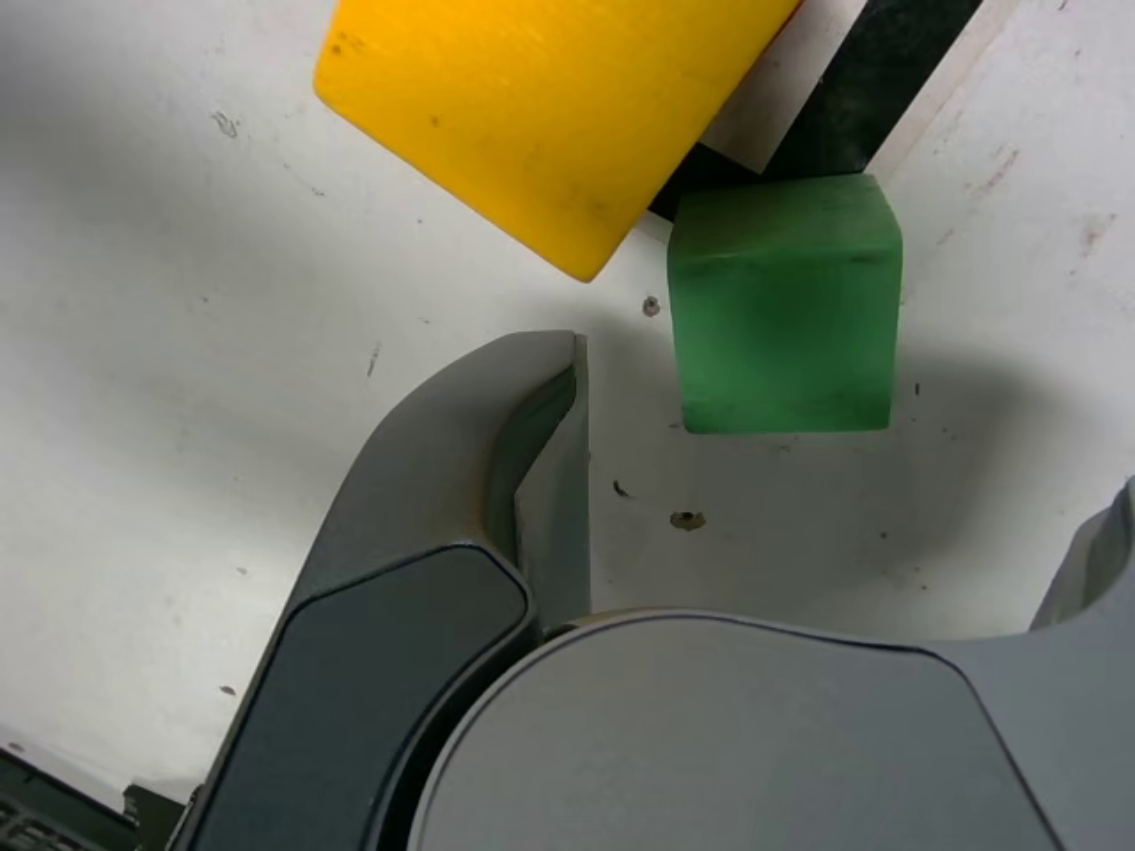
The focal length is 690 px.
Query: Before the grasp: does the green cube at pixel (786, 270) fit within a 0.07 meters grip aperture?
Result: Yes
Query: What's the camera's distance to the yellow cube at pixel (554, 114)?
Result: 0.075 meters
Query: Along the viewing direction, how far away is the green cube at pixel (786, 270)?
Result: 0.120 meters
